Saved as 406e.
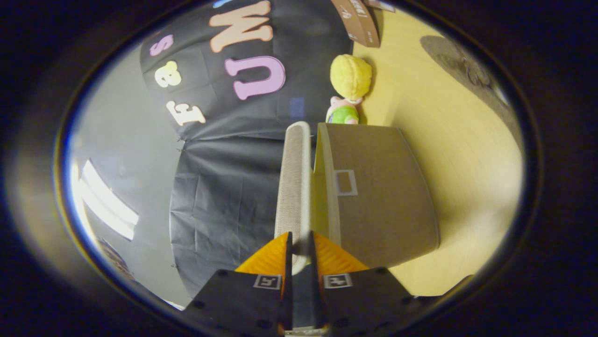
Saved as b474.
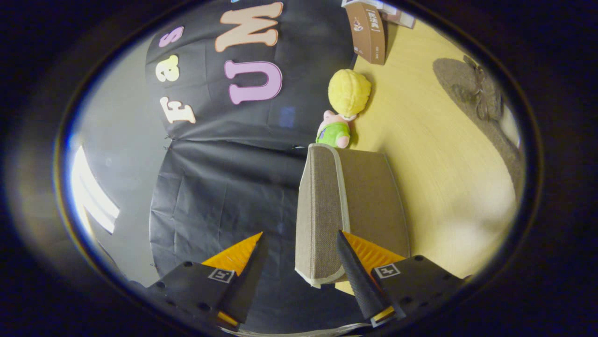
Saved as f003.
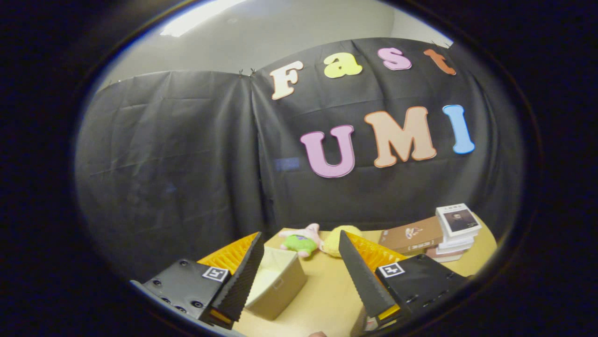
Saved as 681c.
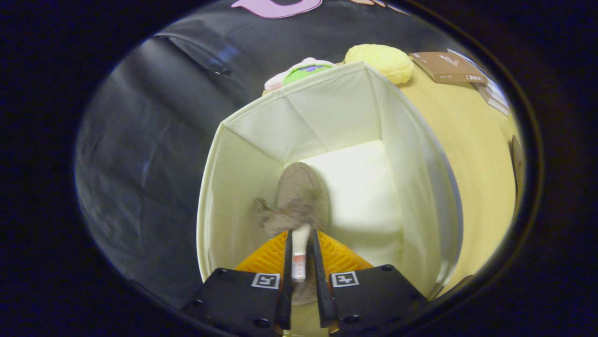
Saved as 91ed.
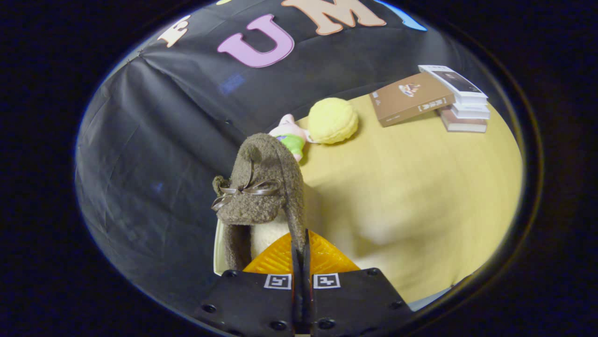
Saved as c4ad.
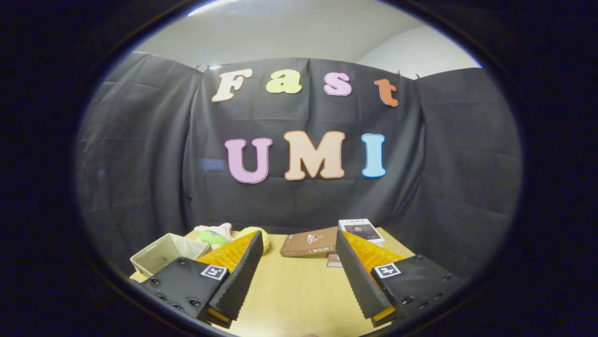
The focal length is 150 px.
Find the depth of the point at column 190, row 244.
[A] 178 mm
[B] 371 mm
[B] 371 mm

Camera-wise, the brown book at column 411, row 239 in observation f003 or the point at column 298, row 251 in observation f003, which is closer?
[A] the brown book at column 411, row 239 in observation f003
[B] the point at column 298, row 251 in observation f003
[A] the brown book at column 411, row 239 in observation f003

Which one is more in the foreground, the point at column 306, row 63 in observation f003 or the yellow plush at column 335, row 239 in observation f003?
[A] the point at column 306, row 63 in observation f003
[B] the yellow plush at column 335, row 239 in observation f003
[B] the yellow plush at column 335, row 239 in observation f003

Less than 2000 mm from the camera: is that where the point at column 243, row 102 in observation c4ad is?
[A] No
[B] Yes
[B] Yes

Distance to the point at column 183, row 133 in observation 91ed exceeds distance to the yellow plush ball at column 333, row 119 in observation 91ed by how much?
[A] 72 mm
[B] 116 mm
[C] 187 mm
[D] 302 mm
[C] 187 mm

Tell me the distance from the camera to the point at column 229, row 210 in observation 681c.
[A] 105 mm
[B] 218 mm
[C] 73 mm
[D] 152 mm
[D] 152 mm

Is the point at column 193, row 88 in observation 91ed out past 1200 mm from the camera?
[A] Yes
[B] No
[B] No

